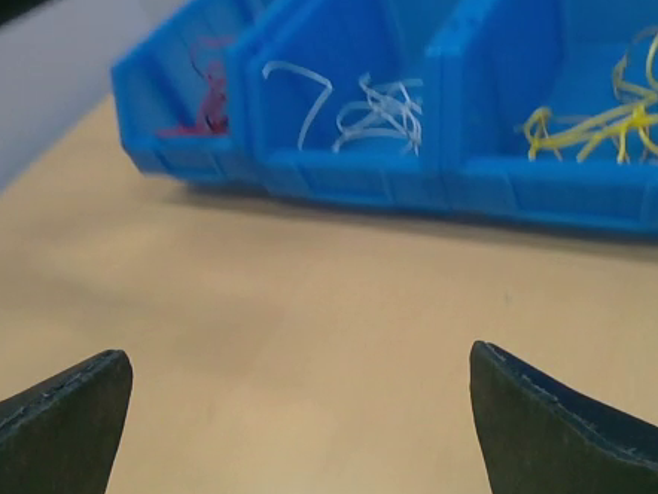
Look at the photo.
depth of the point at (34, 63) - 31.7 in
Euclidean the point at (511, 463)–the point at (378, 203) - 11.7 in
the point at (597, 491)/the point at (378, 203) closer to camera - the point at (597, 491)
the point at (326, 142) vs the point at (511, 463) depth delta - 15.5 in
